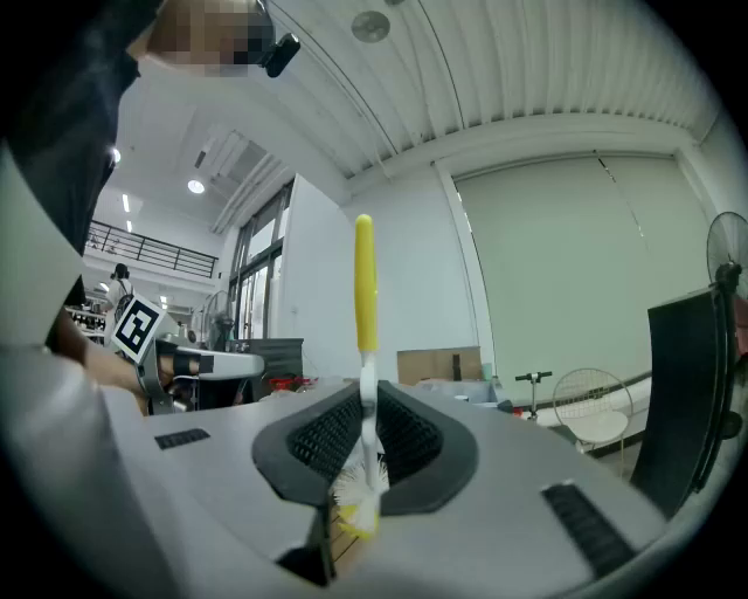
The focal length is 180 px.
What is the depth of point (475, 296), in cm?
113.4
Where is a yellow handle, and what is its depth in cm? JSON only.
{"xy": [365, 277], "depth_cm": 10.9}
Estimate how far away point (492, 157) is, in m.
1.281
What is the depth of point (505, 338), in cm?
115.4
